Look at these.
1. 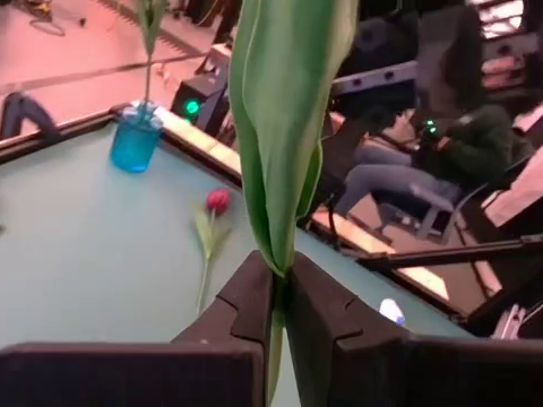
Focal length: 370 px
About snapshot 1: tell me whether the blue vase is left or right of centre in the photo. left
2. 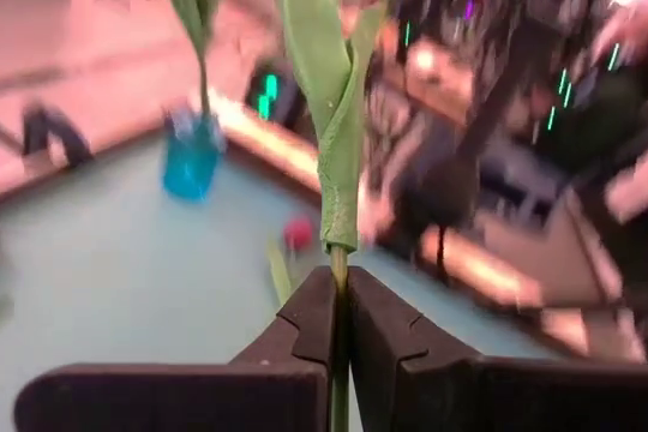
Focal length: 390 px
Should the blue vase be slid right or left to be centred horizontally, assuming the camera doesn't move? right
